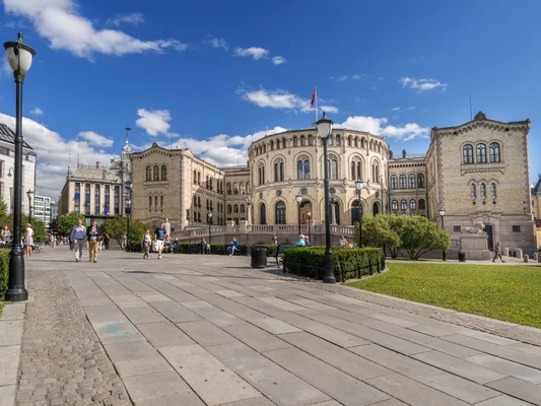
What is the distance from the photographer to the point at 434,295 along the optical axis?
10089mm

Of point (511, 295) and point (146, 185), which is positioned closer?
point (511, 295)

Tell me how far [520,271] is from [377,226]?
10515 mm

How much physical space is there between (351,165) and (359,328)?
157 feet

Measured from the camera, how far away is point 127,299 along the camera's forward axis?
8326 millimetres

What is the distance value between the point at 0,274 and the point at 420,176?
65.4 meters

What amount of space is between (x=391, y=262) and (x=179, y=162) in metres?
43.5

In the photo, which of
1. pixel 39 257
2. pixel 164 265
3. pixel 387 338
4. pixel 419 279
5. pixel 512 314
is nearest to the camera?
pixel 387 338

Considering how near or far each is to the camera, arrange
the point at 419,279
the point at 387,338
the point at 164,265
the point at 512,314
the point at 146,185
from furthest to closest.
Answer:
the point at 146,185 → the point at 164,265 → the point at 419,279 → the point at 512,314 → the point at 387,338

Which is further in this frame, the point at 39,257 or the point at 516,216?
the point at 516,216

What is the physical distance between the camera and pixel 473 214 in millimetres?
45453

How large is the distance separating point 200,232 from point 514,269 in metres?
32.7

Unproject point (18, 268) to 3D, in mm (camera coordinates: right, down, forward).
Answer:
(-5482, 1425, 8062)

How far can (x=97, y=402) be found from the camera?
11.5 ft

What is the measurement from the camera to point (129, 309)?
7.43 metres

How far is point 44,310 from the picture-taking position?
7.30 metres

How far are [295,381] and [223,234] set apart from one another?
3891cm

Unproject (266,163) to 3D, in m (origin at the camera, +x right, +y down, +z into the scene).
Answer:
(-0.62, -5.70, 54.84)

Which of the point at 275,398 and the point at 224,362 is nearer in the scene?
the point at 275,398

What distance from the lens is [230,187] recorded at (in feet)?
245

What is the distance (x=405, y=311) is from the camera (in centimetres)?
817

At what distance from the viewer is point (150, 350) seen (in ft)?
16.4

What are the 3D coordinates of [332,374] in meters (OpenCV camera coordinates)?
(0.72, 1.98, 4.38)
